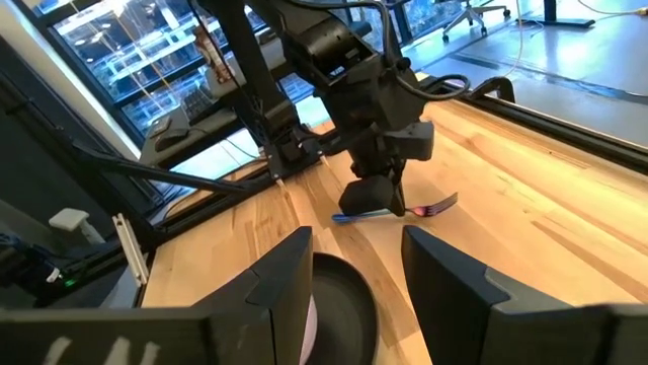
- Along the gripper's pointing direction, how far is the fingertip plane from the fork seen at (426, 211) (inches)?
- 13.3 inches
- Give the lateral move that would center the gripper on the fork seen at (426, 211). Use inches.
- right 5.1 inches
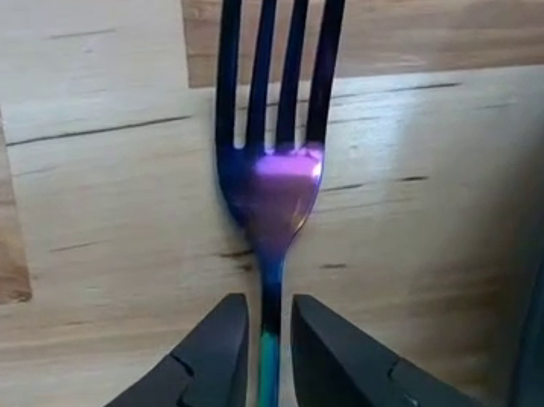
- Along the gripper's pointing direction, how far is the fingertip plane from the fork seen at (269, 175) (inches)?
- 0.5 inches
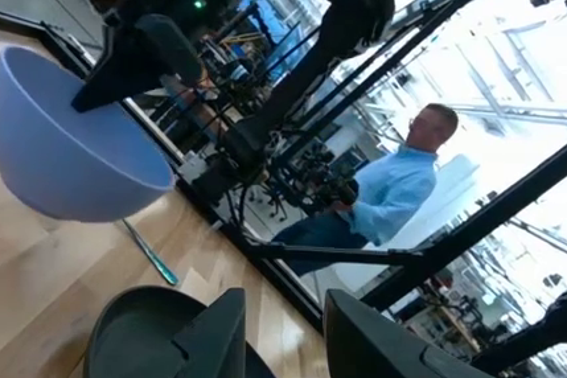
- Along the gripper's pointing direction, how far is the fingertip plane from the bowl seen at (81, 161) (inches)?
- 6.4 inches
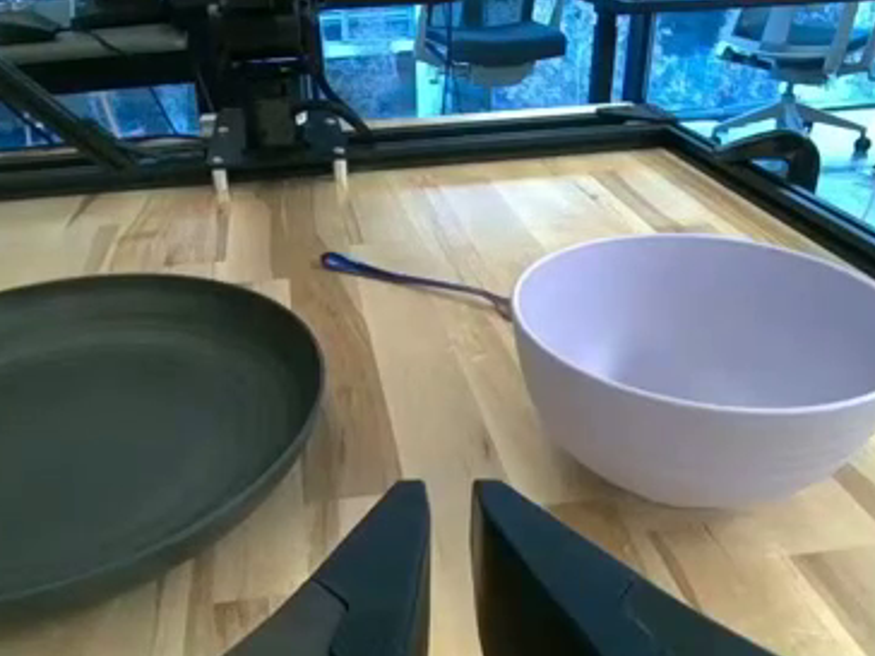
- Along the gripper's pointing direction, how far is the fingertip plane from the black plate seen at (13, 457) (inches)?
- 8.6 inches
